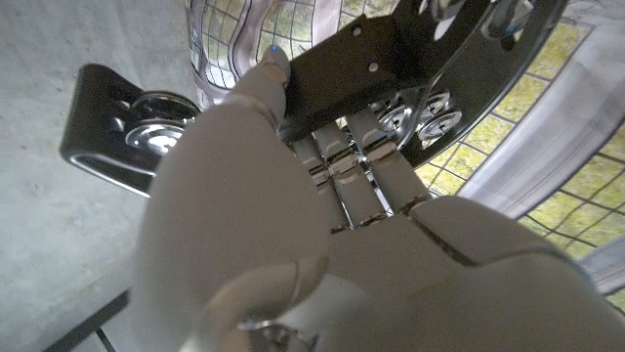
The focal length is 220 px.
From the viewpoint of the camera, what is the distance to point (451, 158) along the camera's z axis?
0.480m

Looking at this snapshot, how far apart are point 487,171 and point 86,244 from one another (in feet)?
4.623

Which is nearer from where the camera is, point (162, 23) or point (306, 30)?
point (306, 30)

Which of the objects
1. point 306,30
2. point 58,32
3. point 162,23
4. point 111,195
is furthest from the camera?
point 111,195

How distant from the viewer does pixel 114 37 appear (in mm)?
714

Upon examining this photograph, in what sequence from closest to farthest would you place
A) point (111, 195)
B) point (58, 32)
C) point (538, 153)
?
point (538, 153), point (58, 32), point (111, 195)

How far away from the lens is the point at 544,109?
368mm

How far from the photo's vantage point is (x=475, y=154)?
0.449 meters

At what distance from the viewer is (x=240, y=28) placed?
63.5 centimetres

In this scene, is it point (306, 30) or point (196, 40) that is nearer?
point (306, 30)

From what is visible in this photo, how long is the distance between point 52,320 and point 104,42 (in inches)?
42.58

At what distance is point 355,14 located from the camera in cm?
44.6

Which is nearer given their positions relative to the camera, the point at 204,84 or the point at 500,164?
the point at 500,164

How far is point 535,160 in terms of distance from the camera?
40.2 centimetres

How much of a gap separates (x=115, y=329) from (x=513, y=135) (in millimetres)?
1648

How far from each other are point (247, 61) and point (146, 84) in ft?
1.611

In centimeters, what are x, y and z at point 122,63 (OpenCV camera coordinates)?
(-64.3, -37.8, 75.5)

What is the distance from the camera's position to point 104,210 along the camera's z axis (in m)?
0.911

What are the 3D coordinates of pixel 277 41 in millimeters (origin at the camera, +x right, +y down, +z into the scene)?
(-76, -330, 557)

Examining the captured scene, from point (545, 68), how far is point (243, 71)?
0.681 metres

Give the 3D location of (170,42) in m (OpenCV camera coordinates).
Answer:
(-0.531, -0.494, 0.841)

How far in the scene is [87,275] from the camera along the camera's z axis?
0.969 meters

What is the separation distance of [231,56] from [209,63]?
0.448 feet
